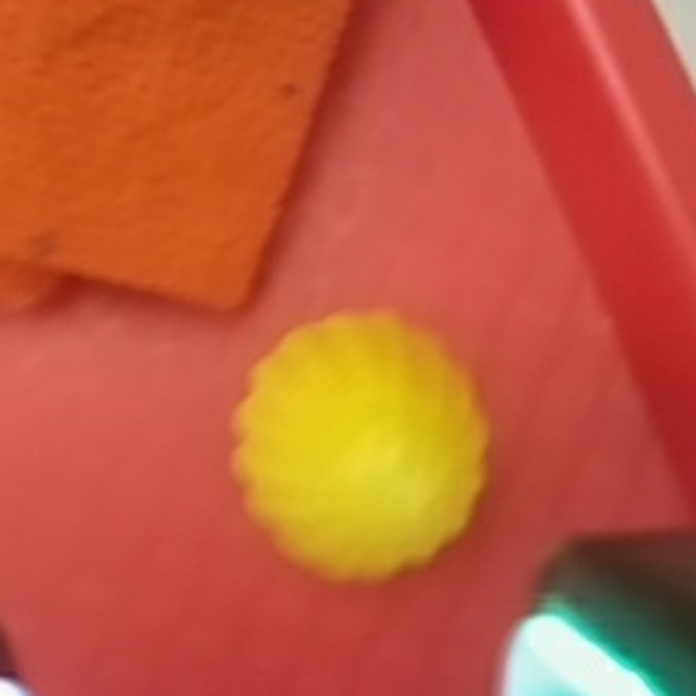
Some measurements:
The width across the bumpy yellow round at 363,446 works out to 0.03 metres.
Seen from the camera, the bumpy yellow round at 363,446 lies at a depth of 0.12 metres.
